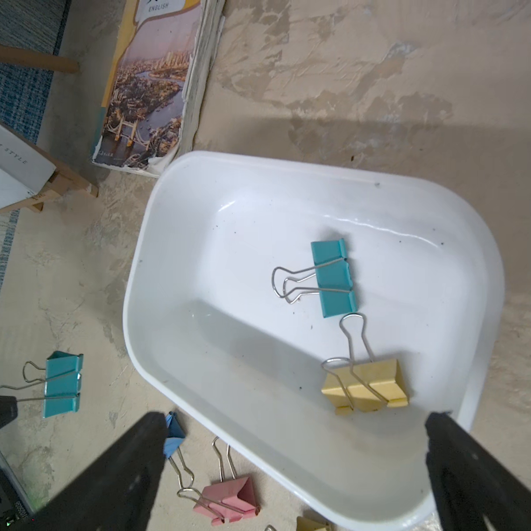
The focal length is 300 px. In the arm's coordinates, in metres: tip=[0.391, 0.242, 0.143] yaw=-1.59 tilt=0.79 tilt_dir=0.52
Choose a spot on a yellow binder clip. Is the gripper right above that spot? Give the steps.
Yellow binder clip: pixel (367, 386)
Spot straight below the gripper: (375, 380)
Offset right in the image ≈ -0.005 m
Offset up in the image ≈ -0.003 m
Image right, in the arm's axes = (cos(yaw), sin(yaw)) = (cos(-1.59), sin(-1.59)) = (-0.019, -1.000)
Image up, in the arm's axes = (-sin(yaw), cos(yaw)) = (1.000, -0.019)
Move = offset right × image right + offset up × image up = -0.005 × (-0.019, -1.000) + (-0.003) × (1.000, -0.019) = (-0.003, 0.005) m
Target = tip + move = (0.391, 0.242) + (-0.003, 0.005) = (0.388, 0.247) m
Length of the move = √((-0.003)² + 0.005²) = 0.006 m
Lined up (within 0.02 m)? 0.006 < 0.02, so yes
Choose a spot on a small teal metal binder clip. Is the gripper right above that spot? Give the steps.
Small teal metal binder clip: pixel (331, 270)
Spot straight below the gripper: (375, 380)
Offset right in the image ≈ -0.029 m
Offset up in the image ≈ 0.068 m
Image right, in the arm's axes = (cos(yaw), sin(yaw)) = (cos(-1.59), sin(-1.59)) = (-0.019, -1.000)
Image up, in the arm's axes = (-sin(yaw), cos(yaw)) = (1.000, -0.019)
Move = offset right × image right + offset up × image up = -0.029 × (-0.019, -1.000) + 0.068 × (1.000, -0.019) = (0.069, 0.028) m
Target = tip + move = (0.391, 0.242) + (0.069, 0.028) = (0.460, 0.270) m
Length of the move = √(0.069² + 0.028²) = 0.074 m
Lined up (within 0.02 m)? 0.074 ≥ 0.02, so no
